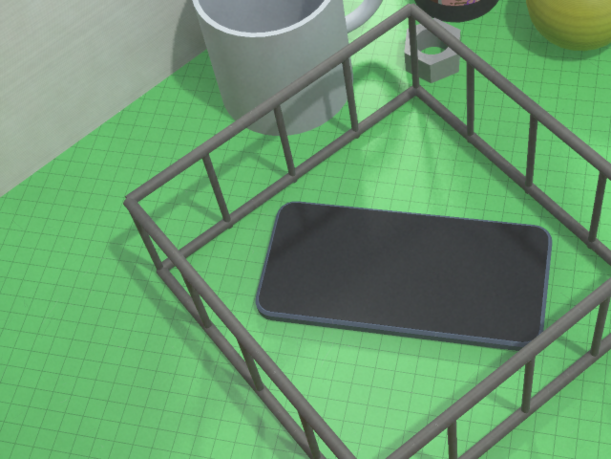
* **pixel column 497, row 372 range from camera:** 477 millimeters.
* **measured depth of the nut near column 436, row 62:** 649 millimeters.
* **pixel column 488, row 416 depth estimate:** 547 millimeters.
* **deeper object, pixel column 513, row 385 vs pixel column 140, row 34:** Pixel column 140, row 34.
